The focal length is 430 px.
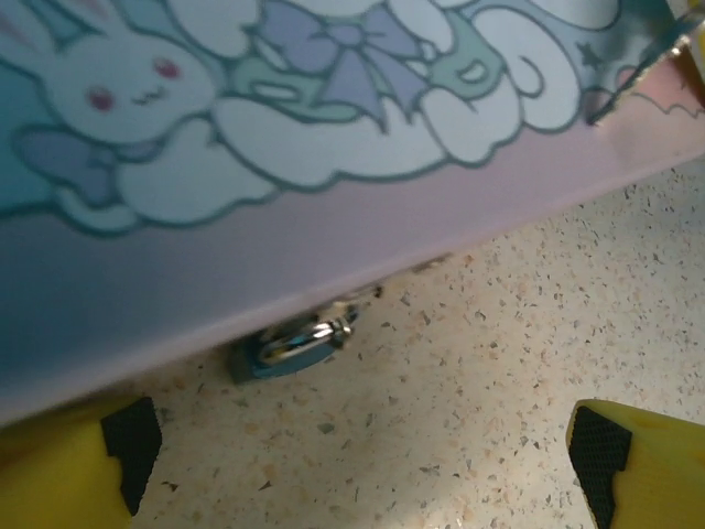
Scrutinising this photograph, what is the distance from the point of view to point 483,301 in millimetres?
145

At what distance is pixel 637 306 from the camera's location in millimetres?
179

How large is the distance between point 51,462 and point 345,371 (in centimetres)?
7.0

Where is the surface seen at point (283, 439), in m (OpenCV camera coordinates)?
(-0.017, 0.044, 0.107)

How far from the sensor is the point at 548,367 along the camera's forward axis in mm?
150

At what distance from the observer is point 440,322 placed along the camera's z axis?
13.6cm

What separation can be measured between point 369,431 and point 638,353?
4.92 inches

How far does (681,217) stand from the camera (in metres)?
0.212

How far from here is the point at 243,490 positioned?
101 mm

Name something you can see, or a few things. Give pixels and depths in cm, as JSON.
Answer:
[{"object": "padlock", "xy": [295, 342], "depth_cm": 9.7}]

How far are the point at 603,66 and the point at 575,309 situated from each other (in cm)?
11.4

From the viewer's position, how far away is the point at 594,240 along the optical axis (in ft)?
0.585

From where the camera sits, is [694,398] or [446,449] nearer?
[446,449]

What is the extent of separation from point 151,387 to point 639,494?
0.098 m

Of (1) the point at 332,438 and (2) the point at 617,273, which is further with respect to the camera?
(2) the point at 617,273

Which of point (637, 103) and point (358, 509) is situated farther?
point (358, 509)

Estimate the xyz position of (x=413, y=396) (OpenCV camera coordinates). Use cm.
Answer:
(1.8, 3.9, 12.5)

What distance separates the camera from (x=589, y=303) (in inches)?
6.60
